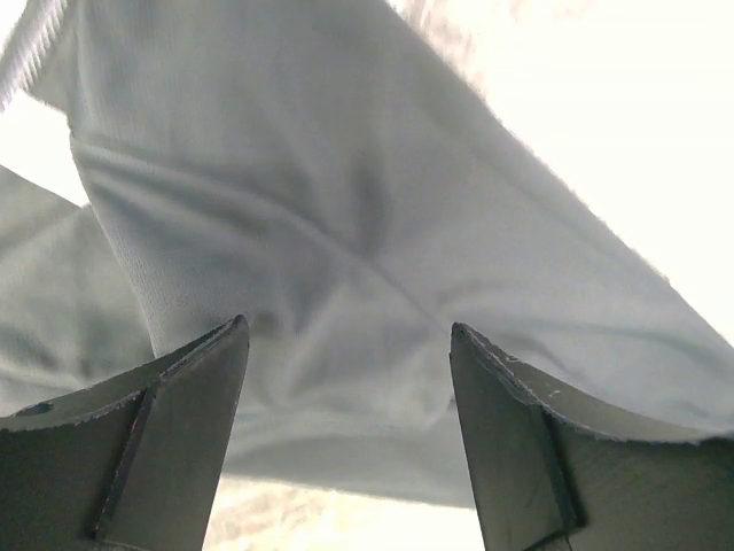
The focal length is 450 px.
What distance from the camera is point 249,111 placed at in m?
0.15

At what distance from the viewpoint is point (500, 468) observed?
0.311ft

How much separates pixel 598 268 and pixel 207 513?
0.23m

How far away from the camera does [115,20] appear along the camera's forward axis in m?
0.13

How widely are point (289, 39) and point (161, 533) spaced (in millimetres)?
138

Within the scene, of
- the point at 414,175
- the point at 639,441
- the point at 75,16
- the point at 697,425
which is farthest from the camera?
the point at 697,425

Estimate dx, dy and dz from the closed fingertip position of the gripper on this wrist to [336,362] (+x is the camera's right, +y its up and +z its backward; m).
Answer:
(-0.008, -0.022, -0.062)

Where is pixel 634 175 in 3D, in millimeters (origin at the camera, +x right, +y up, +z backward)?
(145, 55, -239)

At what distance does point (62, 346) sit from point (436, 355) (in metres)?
0.17

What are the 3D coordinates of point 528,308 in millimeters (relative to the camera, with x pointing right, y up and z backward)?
(90, -16, -249)

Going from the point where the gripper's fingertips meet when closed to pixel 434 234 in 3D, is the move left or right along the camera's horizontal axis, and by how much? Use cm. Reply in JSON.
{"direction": "right", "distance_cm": 3.7}

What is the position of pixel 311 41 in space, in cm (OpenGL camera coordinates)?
(-1.7, 7.7, -14.4)

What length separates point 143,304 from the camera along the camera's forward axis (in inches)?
6.29

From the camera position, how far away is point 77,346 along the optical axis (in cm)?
16.3

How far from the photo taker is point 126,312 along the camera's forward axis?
16.4 centimetres

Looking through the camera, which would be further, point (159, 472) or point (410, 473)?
point (410, 473)

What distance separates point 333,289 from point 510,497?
12.2 centimetres

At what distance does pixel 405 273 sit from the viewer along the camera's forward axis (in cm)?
21.0

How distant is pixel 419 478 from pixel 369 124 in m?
0.22

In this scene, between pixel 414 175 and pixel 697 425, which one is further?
pixel 697 425

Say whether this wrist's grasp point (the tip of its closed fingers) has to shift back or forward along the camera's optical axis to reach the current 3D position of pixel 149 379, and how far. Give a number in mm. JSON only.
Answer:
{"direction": "back", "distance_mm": 57}

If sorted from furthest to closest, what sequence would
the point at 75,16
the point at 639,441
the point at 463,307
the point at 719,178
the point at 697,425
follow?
the point at 697,425 > the point at 719,178 > the point at 463,307 > the point at 75,16 > the point at 639,441

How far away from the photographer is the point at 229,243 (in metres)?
0.16

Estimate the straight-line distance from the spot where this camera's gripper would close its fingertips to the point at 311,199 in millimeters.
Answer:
54

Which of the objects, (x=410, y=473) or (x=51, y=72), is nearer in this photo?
(x=51, y=72)

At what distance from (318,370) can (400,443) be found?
9.2cm

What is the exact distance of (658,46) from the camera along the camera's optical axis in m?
0.21
